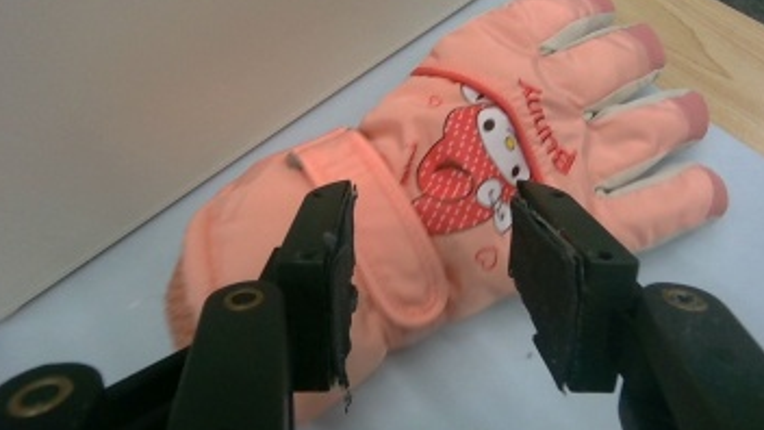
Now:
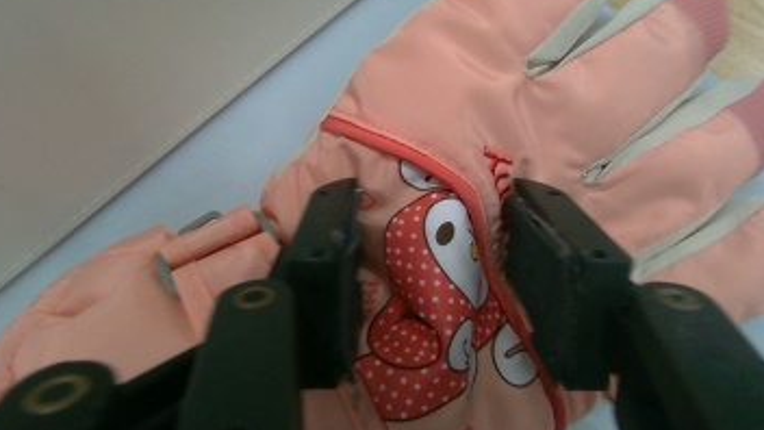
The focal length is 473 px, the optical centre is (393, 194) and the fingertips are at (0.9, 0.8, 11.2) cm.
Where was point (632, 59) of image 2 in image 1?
[602, 54]
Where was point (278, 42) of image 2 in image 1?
[373, 54]
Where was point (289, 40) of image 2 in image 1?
[380, 53]
